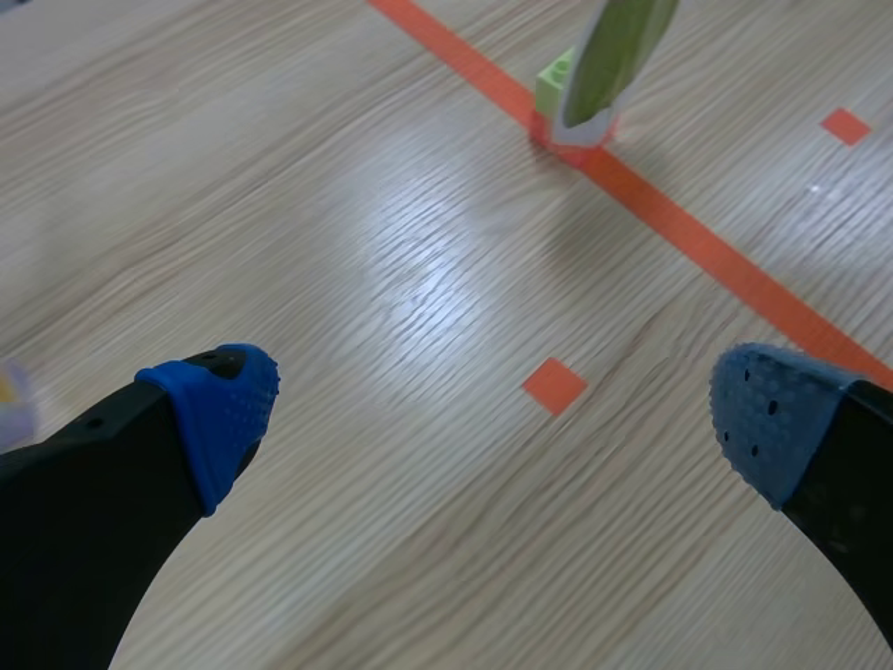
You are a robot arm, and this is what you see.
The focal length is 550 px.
the small orange-red tape square at pixel (554, 387)_width ... 0.02 m
far object the light wooden desk at pixel (349, 210) vs the small orange-red tape square at pixel (554, 387) ... the light wooden desk
d(the light wooden desk at pixel (349, 210), the small orange-red tape square at pixel (554, 387)) ... 0.13 m
